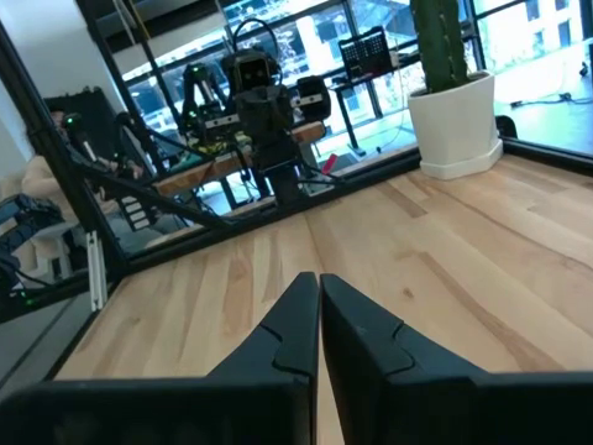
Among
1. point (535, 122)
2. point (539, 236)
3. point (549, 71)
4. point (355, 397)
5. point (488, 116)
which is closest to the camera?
point (355, 397)

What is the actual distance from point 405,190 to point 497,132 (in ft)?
0.564

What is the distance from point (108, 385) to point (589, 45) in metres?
4.155

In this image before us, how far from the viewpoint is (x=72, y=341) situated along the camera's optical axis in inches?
23.23

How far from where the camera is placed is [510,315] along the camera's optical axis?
0.337 meters

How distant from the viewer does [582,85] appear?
3701 mm

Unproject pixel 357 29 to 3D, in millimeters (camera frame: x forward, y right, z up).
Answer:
(3960, 602, 1906)

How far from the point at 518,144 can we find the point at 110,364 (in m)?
0.679

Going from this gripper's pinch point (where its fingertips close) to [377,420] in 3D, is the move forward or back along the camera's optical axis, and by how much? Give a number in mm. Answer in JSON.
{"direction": "back", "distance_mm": 45}

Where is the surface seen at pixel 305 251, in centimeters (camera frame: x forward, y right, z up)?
(59.9, 1.3, -4.3)

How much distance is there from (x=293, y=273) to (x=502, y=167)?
1.220 ft

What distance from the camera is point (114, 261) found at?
75.9 cm

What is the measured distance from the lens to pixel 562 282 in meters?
0.352

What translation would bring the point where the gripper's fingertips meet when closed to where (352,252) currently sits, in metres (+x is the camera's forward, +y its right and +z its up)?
(0.433, 0.067, -0.022)

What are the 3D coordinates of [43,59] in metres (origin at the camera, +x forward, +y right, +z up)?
(3.052, -1.963, 1.263)

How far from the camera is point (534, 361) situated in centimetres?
28.9

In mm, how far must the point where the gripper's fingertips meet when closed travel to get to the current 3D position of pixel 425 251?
399

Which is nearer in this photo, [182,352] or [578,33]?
[182,352]

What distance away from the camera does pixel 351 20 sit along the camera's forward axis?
3980 millimetres

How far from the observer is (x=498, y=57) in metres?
4.024

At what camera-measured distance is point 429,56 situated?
0.632 metres

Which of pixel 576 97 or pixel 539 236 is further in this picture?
pixel 576 97

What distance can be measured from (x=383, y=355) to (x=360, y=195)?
68.3 cm

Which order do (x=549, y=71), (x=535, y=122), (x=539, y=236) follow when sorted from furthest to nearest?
(x=549, y=71), (x=535, y=122), (x=539, y=236)

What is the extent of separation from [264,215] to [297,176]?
0.319ft

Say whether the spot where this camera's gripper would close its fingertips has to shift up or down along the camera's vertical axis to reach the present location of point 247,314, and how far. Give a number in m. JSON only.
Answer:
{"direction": "down", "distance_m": 0.093}

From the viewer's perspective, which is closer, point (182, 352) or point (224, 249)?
point (182, 352)
